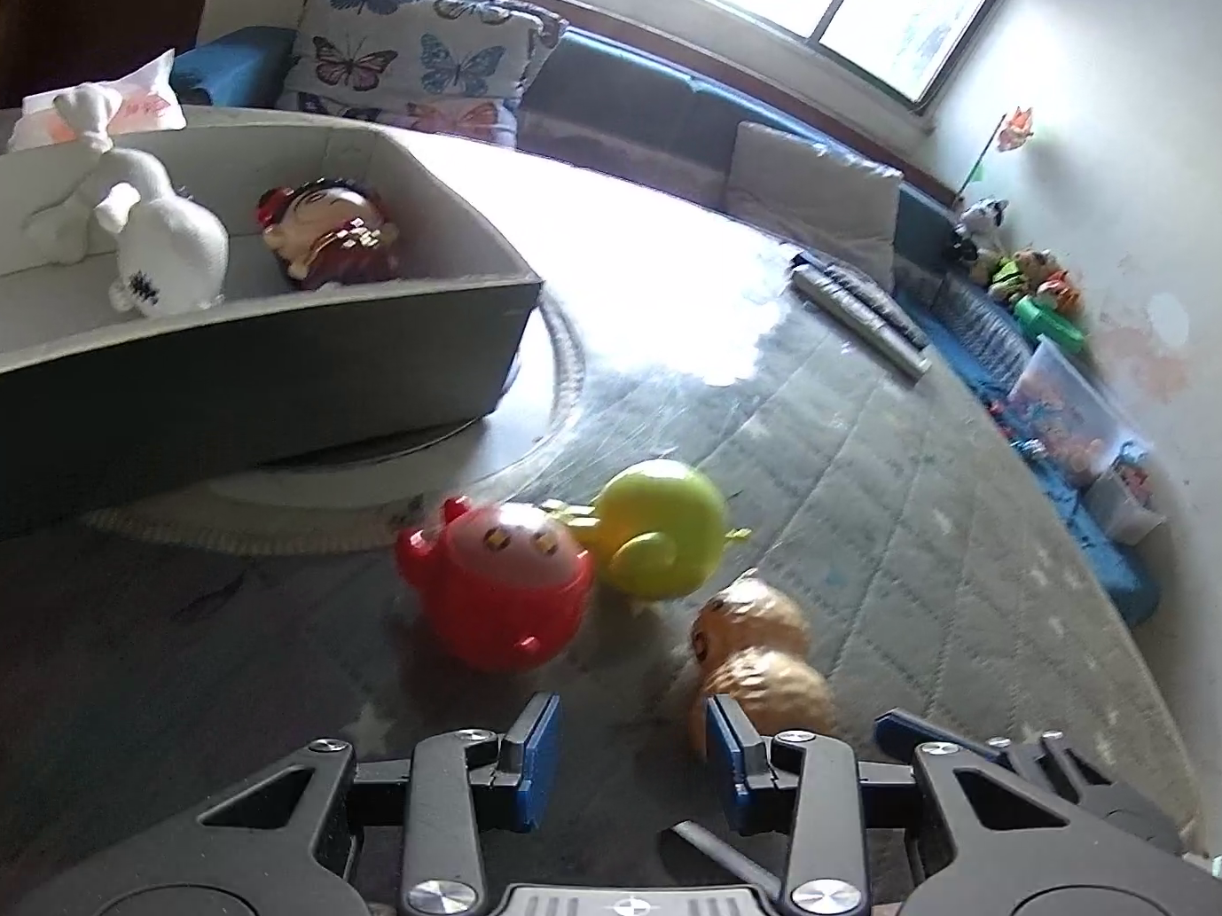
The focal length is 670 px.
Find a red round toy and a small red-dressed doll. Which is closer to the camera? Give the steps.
Red round toy: at (499, 580), depth ≈ 17.0 cm
Small red-dressed doll: at (327, 231), depth ≈ 25.0 cm
Compare the depths: 17.0 < 25.0
Closer to the camera: red round toy
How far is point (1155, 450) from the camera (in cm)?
156.1
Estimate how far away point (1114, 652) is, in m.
0.41
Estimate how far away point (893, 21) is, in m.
2.10
